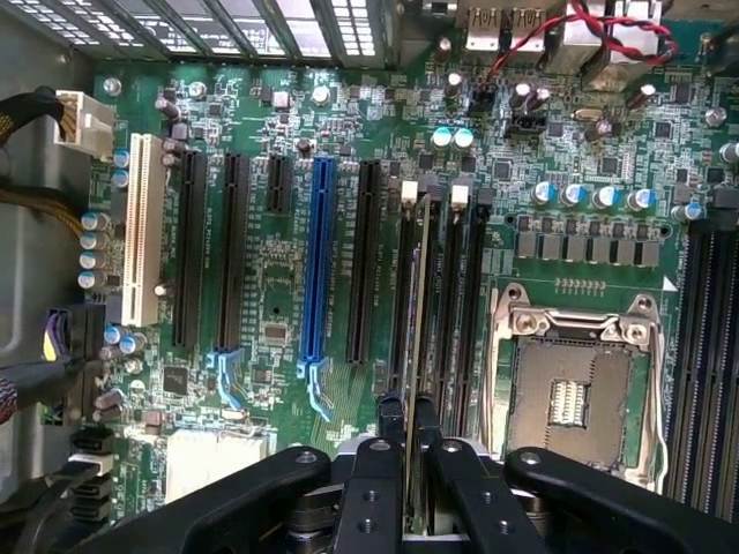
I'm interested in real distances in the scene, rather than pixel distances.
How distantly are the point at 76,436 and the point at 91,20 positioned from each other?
7.23 inches

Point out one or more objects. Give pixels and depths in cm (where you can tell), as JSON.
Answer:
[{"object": "green motherboard", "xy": [277, 289], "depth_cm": 21.2}, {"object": "ram", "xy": [416, 323]}, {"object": "open processor socket", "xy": [573, 391], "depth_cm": 20.0}]

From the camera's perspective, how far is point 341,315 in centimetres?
21.0

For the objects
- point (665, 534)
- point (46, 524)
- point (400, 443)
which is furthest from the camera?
point (46, 524)

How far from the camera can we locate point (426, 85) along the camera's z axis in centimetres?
20.2

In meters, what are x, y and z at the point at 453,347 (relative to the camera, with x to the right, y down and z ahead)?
(0.038, 0.029, 0.203)

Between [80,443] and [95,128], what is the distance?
14.7 centimetres

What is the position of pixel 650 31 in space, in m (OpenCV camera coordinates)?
(0.104, -0.092, 0.165)

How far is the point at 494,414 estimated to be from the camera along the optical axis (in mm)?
203

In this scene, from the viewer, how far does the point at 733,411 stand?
19.3 centimetres

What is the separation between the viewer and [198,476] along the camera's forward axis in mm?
207

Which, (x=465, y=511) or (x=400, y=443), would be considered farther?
(x=400, y=443)

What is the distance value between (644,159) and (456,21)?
10.1cm

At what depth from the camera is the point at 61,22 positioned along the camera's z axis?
18.1 centimetres

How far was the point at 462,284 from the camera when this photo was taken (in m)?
0.201

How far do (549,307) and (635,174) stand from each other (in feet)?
0.226

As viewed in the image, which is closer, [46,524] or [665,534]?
[665,534]

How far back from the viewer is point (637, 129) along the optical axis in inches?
7.69
